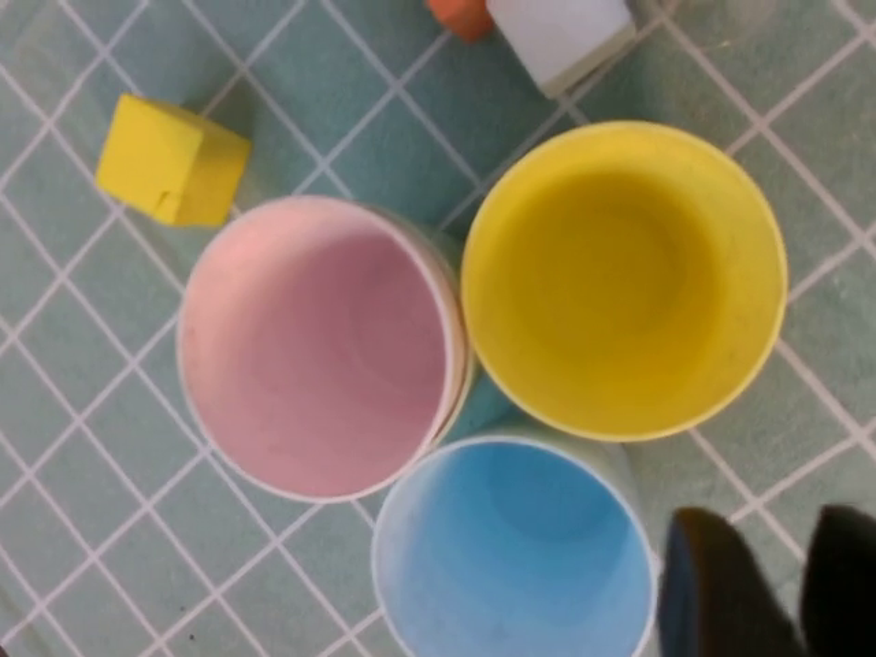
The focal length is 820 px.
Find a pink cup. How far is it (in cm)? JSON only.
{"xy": [316, 342], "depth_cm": 27.2}
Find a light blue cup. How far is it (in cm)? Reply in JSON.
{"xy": [515, 556], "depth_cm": 28.4}
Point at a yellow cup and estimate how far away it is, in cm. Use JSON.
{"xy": [623, 273], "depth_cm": 28.0}
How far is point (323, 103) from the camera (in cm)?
30.9
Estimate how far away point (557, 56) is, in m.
0.253
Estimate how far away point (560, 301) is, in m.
0.287
